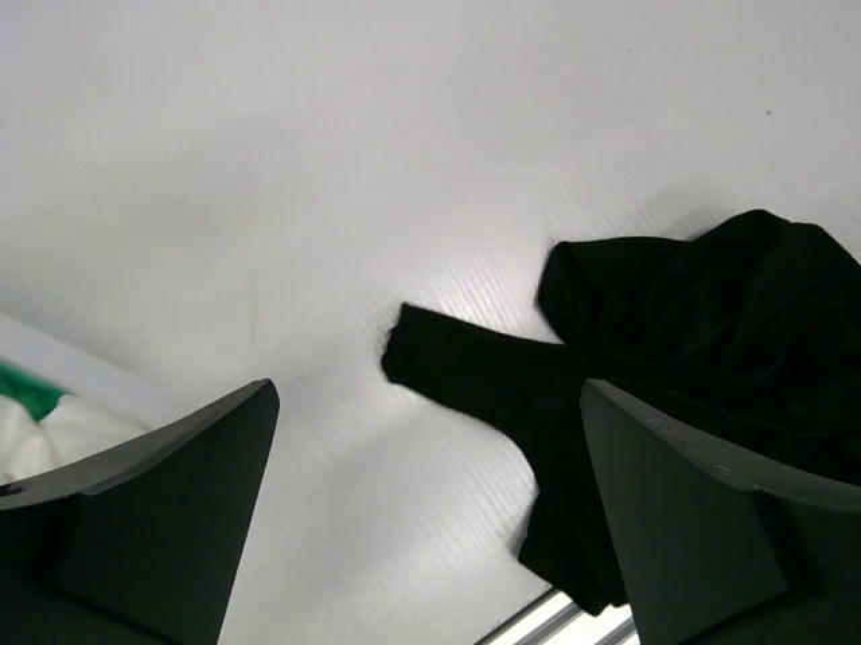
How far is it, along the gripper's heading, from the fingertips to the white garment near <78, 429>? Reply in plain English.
Something like 0.034 metres.
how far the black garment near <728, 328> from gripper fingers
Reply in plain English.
0.213 metres in a straight line.
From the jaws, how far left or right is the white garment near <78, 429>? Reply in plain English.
Looks like 0.160 metres left.
